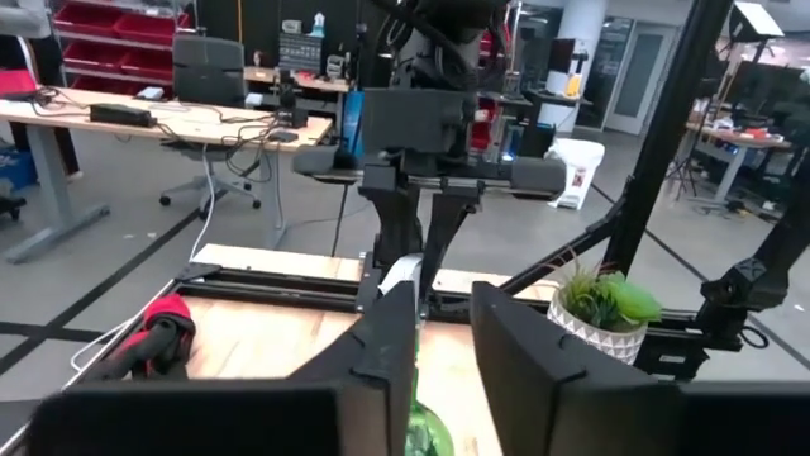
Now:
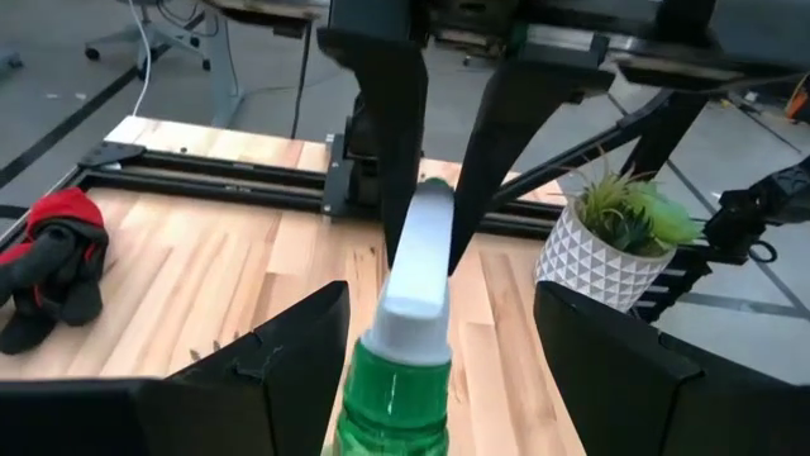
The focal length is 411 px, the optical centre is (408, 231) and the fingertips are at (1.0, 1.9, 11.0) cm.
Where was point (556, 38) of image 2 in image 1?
[459, 183]
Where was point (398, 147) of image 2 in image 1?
[406, 251]
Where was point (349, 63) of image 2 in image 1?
[371, 198]
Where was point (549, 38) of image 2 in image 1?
[456, 183]
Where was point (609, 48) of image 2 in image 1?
[487, 186]
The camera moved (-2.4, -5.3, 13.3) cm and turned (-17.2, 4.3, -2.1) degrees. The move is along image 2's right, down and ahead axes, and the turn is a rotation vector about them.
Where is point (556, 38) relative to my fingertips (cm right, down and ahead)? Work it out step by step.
Same point in image 1: (459, 183)
Lens distortion: small
Without the rotation = (459, 183) rotated by (17.2, -4.3, 2.1) degrees = (435, 52)
Disparity in x = 435 - 556 = -121 px
Pixels from centre = 435 - 408 = 27 px
Depth = (focal length * move right - pixels from centre * move ahead) / disparity = (411 * (-2.4) - 27 * 13.3) / (-121) = (-986.4 - 359.1) / (-121) = -1345.5 / (-121) = 11.1 cm
Right of the camera = (x - centre x) * depth / focal length = (556 - 408) * 11.1 / 411 = 4.0 cm
Down from the camera = (y - centre y) * depth / focal length = (38 - 231) * 11.1 / 411 = -5.2 cm
From the fingertips = (right, down, depth) - fingertips = (4.0, -5.2, 11.1) - (1.0, 1.9, 11.0) = (3.0, -7.1, 0.1) cm
Between the fingers? no
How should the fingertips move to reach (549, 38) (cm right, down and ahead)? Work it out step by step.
Same point in image 1: (456, 183)
Lens distortion: small
Without the rotation = (456, 183) rotated by (17.2, -4.3, 2.1) degrees = (432, 51)
Disparity in x = 432 - 549 = -117 px
Pixels from centre = 432 - 408 = 24 px
Depth = (focal length * move right - pixels from centre * move ahead) / disparity = (411 * (-2.4) - 24 * 13.3) / (-117) = (-986.4 - 319.2) / (-117) = -1305.6 / (-117) = 11.2 cm
Right of the camera = (x - centre x) * depth / focal length = (549 - 408) * 11.2 / 411 = 3.8 cm
Down from the camera = (y - centre y) * depth / focal length = (38 - 231) * 11.2 / 411 = -5.3 cm
From the fingertips = (right, down, depth) - fingertips = (3.8, -5.3, 11.2) - (1.0, 1.9, 11.0) = (2.8, -7.2, 0.2) cm
Between the fingers? no
